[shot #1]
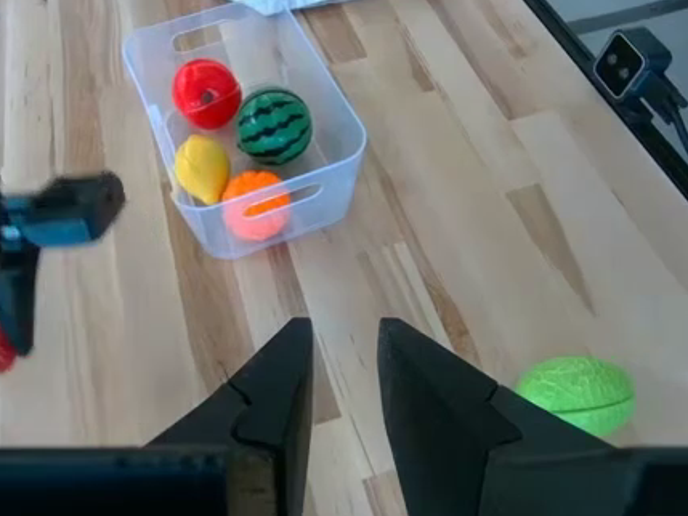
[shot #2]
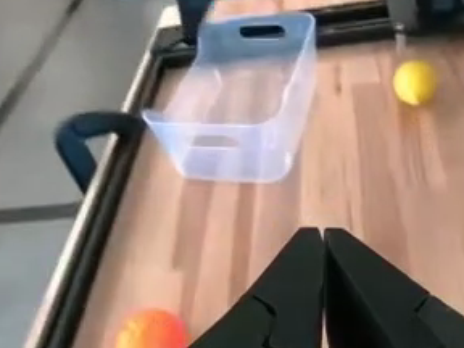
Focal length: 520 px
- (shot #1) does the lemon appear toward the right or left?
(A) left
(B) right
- A
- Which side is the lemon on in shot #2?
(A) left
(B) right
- B
